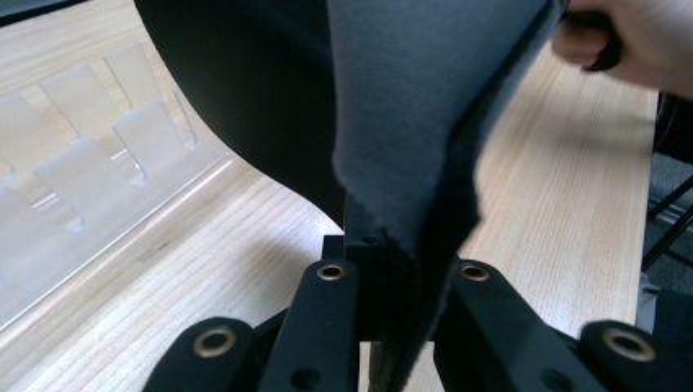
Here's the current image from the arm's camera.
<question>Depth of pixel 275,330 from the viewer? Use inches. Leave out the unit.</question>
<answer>2.7</answer>
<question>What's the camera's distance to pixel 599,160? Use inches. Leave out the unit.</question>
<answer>12.2</answer>
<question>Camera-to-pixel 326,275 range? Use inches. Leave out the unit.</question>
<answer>3.0</answer>
